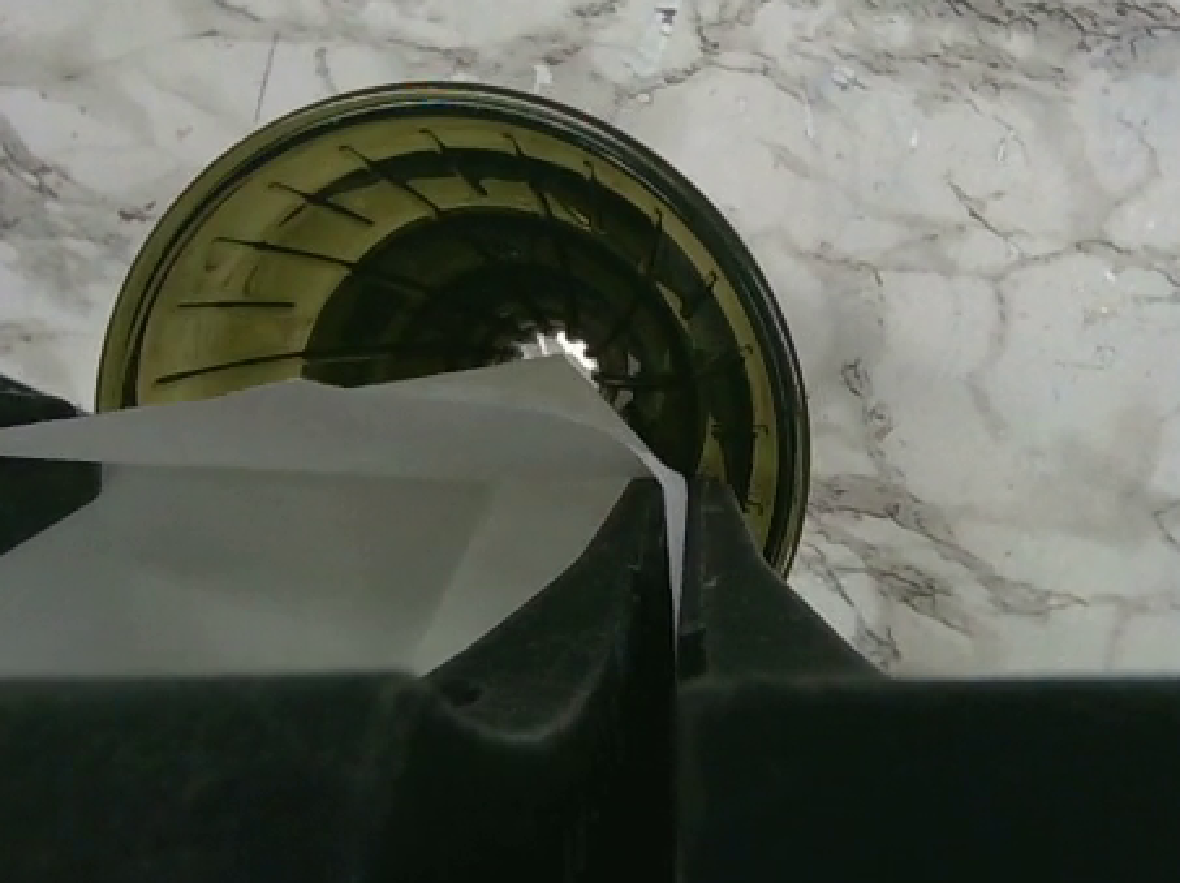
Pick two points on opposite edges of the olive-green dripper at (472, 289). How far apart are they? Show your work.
True size ~ 9.3 cm
Endpoints: (165, 215), (798, 369)
Apparent size = sqrt((798 - 165)**2 + (369 - 215)**2) = 651 px
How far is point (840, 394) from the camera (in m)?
0.358
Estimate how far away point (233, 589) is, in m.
0.137
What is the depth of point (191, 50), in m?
0.351
